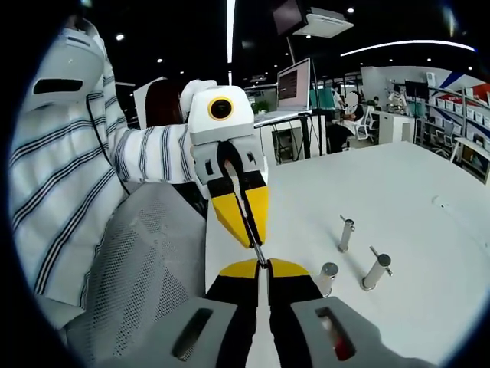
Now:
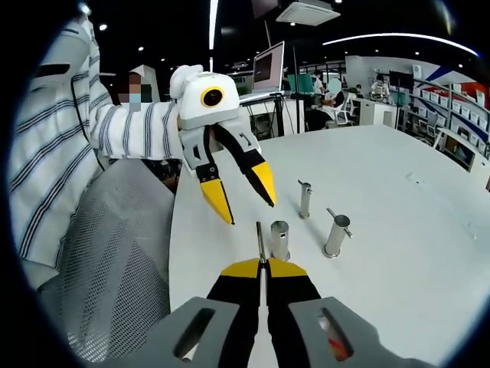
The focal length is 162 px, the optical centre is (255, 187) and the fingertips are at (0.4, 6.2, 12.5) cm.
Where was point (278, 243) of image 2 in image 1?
[326, 283]
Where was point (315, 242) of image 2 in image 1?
[352, 275]
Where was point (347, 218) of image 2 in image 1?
[388, 257]
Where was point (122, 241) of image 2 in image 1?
[153, 271]
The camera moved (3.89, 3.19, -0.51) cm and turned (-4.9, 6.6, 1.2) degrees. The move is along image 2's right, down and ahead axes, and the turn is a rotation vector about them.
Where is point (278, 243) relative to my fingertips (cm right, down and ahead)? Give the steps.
Match in image 1: (326, 283)
Lens distortion: too large to triangulate
Depth: about 17.3 cm
Right of the camera: about 2.5 cm
Down from the camera: about 6.3 cm
Offset = (right, down, depth) - fingertips = (2.5, 6.3, 17.3) - (0.4, 6.2, 12.5) = (2.1, 0.1, 4.8) cm
If I closed now, would that point be between the fingertips? no
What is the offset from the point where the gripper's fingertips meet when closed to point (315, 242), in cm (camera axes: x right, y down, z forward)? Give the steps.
Match in image 1: (352, 275)
Lens distortion: too large to triangulate
Depth: about 21.4 cm
Right of the camera: about 8.6 cm
Down from the camera: about 8.0 cm
Offset = (right, down, depth) - fingertips = (8.6, 8.0, 21.4) - (0.4, 6.2, 12.5) = (8.2, 1.8, 8.9) cm
If I closed now, would that point be between the fingertips? no
